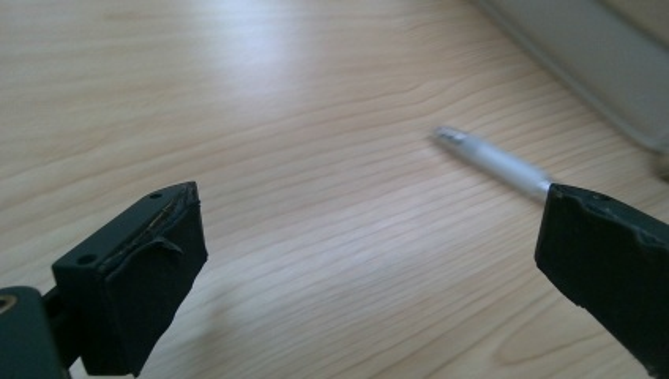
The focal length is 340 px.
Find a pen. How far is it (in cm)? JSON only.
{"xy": [493, 158], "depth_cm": 15.7}
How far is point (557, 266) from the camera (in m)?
0.081
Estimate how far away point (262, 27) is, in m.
0.198
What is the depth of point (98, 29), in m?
0.177
